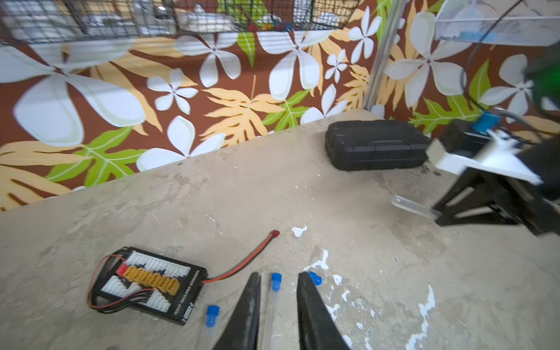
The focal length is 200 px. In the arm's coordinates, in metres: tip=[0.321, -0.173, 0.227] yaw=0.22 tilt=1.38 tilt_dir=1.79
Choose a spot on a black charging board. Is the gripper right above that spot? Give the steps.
Black charging board: pixel (148, 285)
Where the gripper would land: below the image
Offset right in the image ≈ -0.178 m
Offset up in the image ≈ 0.082 m
Image right, in the arm's axes = (cos(yaw), sin(yaw)) = (cos(0.22), sin(0.22)) = (0.976, 0.218)
Image up, in the arm's axes = (-sin(yaw), cos(yaw)) = (-0.218, 0.976)
Move = offset right × image right + offset up × image up = -0.178 × (0.976, 0.218) + 0.082 × (-0.218, 0.976) = (-0.192, 0.041) m
Goal = tip + move = (0.321, -0.173) + (-0.192, 0.041) = (0.129, -0.132) m
Length of the move = √((-0.192)² + 0.041²) = 0.196 m
Lined up (within 0.02 m)? 0.196 ≥ 0.02, so no
